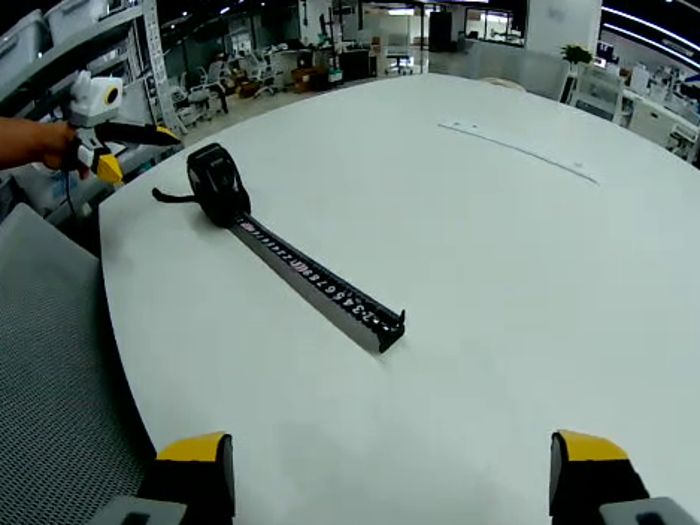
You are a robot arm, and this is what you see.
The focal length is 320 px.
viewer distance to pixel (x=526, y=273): 0.242 m
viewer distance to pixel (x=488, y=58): 1.008 m
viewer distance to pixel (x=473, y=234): 0.286 m
